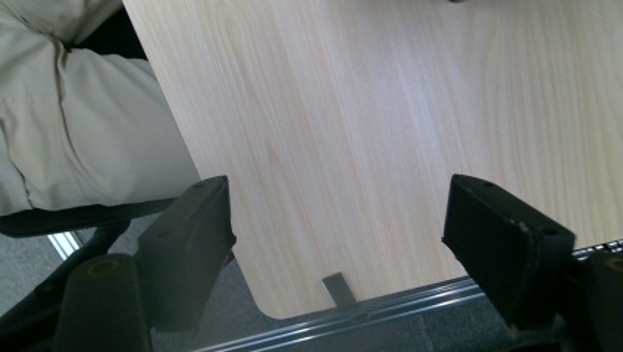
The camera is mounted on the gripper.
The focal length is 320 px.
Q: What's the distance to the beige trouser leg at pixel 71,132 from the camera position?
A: Roughly 13.9 in.
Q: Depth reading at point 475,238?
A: Roughly 3.3 in.
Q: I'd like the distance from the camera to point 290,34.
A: Roughly 9.8 in.
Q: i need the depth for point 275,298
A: Roughly 12.9 in.
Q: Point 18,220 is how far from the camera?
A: Roughly 18.5 in.
